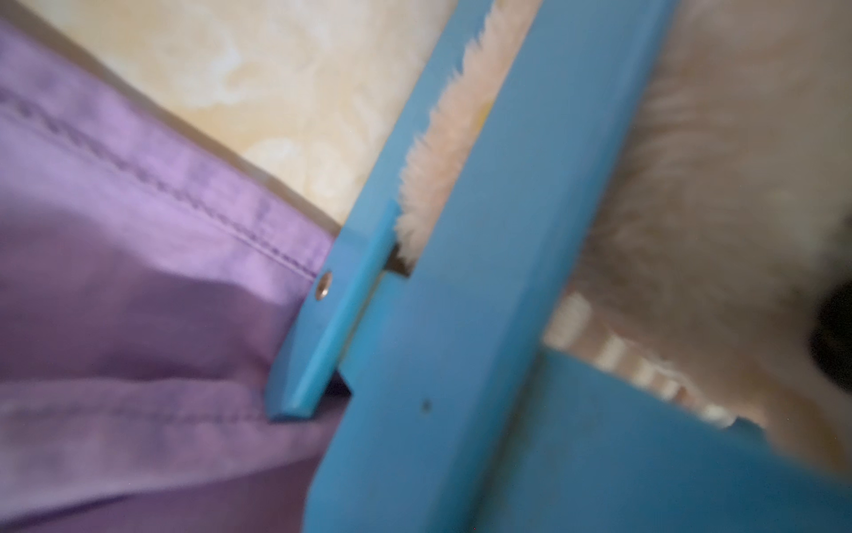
Aligning the TCP with the puckered lilac cloth near x=161, y=263 requires a shift to the left.
Right now, the crib near x=457, y=458 is 72 mm from the gripper tips.
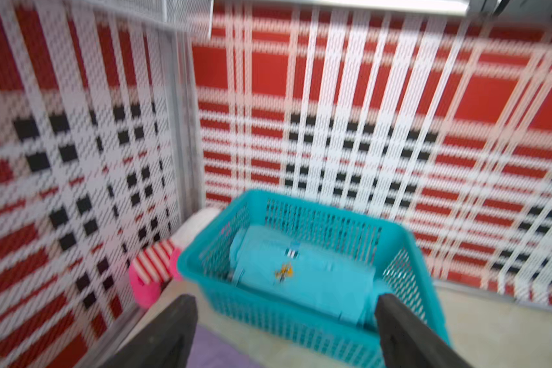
Aligning the TCP with the puckered lilac cloth near x=214, y=362 requires a shift to the left.
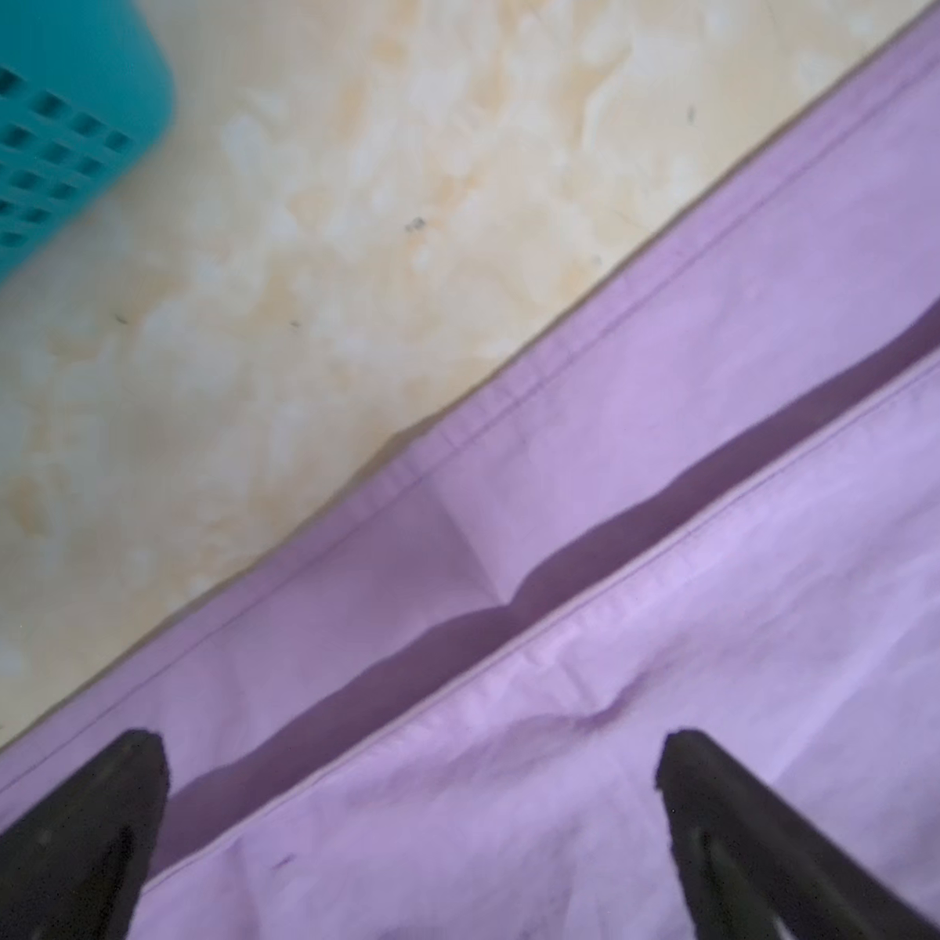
Aligning the TCP with the puckered lilac cloth near x=781, y=517 requires a shift to the right.
